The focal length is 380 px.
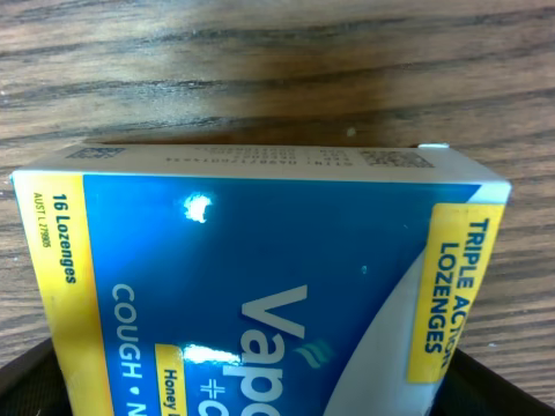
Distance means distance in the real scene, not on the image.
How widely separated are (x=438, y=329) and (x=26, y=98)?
96 millimetres

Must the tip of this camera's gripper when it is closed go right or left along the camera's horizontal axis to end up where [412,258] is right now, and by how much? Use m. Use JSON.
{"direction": "right", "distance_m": 0.030}

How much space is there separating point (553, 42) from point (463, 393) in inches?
2.84

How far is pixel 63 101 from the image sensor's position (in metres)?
0.080

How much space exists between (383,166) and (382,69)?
2.8 centimetres

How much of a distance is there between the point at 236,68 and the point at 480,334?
97 millimetres

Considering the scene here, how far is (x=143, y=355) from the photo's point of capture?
2.63 inches

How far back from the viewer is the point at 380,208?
0.058 metres

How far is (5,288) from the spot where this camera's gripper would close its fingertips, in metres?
0.068

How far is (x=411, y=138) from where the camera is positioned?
0.287ft

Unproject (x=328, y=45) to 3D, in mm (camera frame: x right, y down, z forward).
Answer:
(11, -34, 79)

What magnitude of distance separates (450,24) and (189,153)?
5.9 centimetres

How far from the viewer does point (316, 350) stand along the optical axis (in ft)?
0.219

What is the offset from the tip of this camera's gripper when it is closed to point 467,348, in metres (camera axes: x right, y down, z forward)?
(0.063, 0.005, 0.017)

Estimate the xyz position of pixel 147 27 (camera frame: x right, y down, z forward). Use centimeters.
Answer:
(-2.7, -3.8, 7.6)

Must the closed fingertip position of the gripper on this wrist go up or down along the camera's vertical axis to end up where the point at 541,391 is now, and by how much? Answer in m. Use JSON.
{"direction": "down", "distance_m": 0.020}

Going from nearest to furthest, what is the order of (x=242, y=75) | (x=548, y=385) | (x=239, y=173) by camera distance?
(x=239, y=173) < (x=242, y=75) < (x=548, y=385)

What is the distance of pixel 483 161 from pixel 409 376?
52mm

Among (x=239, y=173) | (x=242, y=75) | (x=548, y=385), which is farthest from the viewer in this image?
(x=548, y=385)

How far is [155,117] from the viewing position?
0.083m

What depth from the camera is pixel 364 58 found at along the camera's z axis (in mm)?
81

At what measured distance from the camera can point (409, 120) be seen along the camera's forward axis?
0.282 ft

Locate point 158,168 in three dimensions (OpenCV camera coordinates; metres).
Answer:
(-0.019, -0.006, 0.059)

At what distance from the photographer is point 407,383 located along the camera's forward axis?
0.070 m

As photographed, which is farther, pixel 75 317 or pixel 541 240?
pixel 541 240

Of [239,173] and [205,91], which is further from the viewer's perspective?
[205,91]

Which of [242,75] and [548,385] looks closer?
[242,75]
